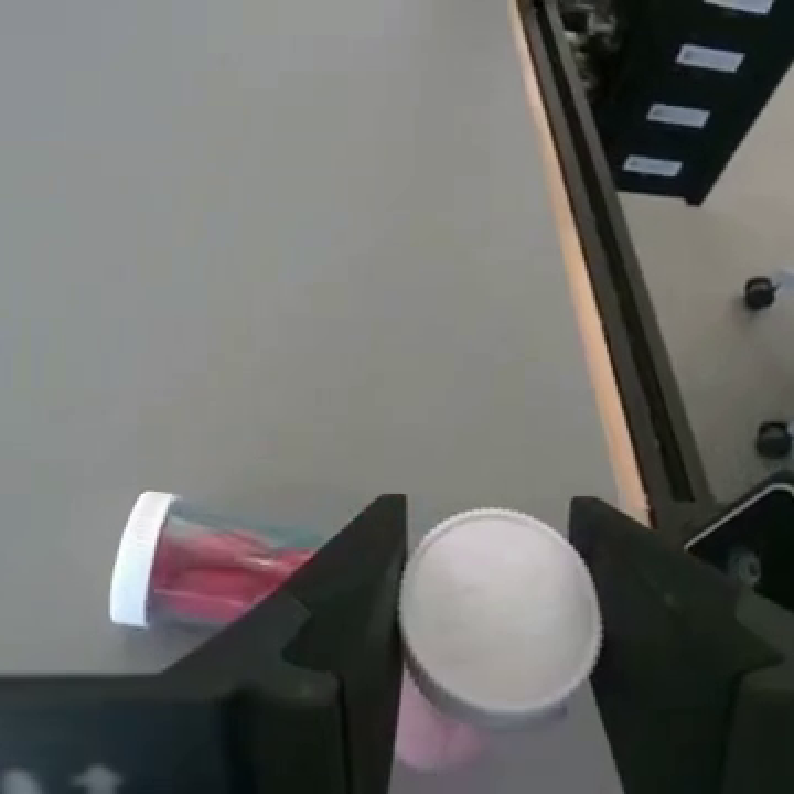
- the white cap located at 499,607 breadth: 24 mm
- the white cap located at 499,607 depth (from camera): 85 mm
